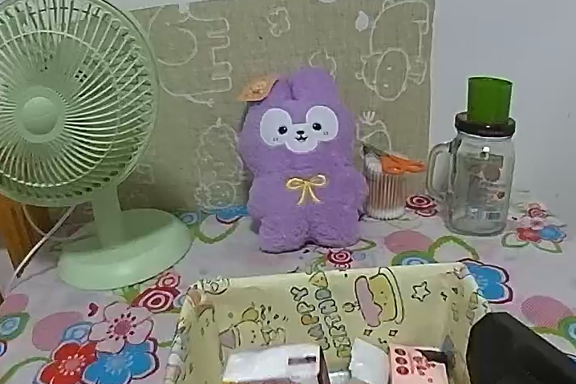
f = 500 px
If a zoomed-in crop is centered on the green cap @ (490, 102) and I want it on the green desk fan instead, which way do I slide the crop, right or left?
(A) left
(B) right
A
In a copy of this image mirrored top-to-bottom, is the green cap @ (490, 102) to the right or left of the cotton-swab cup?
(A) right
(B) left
A
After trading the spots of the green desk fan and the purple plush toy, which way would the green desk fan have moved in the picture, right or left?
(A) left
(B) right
B
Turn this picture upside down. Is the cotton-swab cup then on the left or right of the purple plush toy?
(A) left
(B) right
A
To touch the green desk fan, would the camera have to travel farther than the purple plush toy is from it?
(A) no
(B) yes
A
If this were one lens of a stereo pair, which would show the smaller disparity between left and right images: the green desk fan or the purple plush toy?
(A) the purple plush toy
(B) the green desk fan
A
